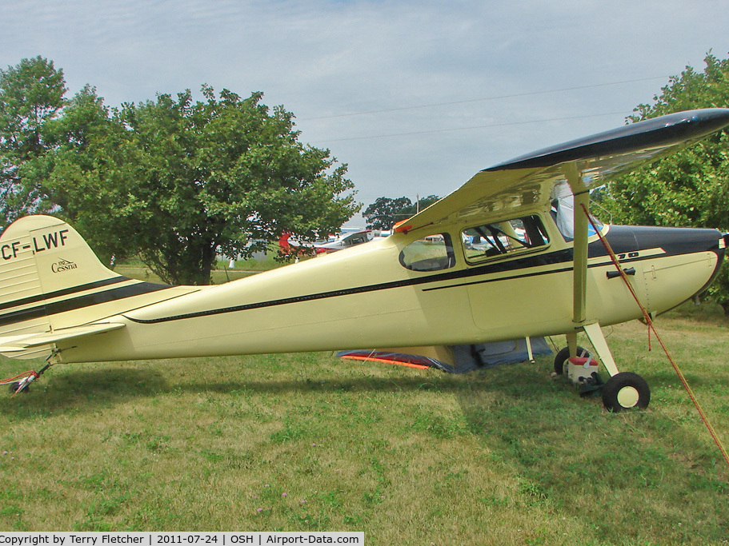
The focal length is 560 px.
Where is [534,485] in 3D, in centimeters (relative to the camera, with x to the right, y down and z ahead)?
(124, 155, 412)

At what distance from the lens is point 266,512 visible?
148 inches

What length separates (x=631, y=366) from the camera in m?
8.01

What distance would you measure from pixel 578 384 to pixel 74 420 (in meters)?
5.56

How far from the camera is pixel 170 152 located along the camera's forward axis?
14919mm

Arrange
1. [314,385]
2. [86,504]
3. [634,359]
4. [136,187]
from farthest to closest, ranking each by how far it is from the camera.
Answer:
[136,187]
[634,359]
[314,385]
[86,504]

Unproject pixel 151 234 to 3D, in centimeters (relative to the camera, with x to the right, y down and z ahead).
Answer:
(-595, -107, 1550)

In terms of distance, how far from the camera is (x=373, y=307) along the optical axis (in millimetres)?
6332

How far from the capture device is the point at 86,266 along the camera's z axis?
6414 millimetres

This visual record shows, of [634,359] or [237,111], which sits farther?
[237,111]

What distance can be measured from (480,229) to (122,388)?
15.7 feet

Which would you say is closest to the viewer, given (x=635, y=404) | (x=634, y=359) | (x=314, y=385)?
(x=635, y=404)

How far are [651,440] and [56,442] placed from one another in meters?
5.35

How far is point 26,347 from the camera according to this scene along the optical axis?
5500mm

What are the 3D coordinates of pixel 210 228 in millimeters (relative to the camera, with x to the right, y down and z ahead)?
(-4301, -1255, 15574)

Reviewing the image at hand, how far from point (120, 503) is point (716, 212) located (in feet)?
41.9

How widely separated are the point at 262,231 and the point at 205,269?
98.8 inches

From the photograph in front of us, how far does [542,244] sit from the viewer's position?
6.29 metres

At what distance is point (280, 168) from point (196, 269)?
4.24m

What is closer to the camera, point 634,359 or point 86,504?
point 86,504

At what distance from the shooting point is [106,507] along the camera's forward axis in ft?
12.5

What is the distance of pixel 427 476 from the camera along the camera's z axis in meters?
4.31

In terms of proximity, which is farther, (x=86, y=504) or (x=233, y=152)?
(x=233, y=152)
